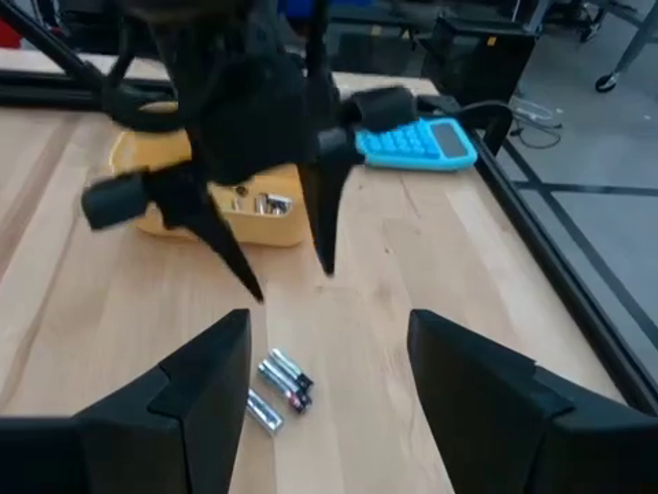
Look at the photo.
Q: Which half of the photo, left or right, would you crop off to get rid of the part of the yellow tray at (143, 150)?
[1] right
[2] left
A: 2
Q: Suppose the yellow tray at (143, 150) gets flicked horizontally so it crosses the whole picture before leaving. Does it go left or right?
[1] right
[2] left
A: 1
